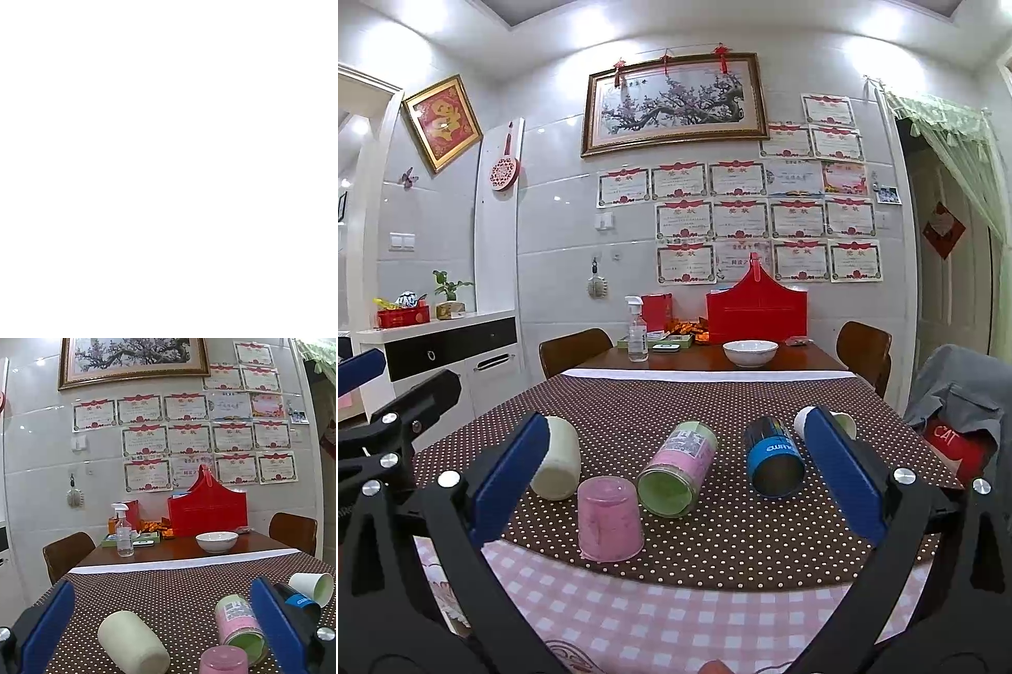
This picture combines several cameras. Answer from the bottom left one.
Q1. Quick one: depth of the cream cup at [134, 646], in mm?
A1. 290 mm

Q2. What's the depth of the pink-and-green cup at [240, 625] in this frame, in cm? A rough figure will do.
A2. 32 cm

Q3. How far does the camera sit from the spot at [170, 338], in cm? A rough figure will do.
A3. 141 cm

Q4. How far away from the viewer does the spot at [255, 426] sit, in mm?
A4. 1487 mm

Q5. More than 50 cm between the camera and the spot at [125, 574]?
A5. yes

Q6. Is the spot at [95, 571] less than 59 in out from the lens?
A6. yes

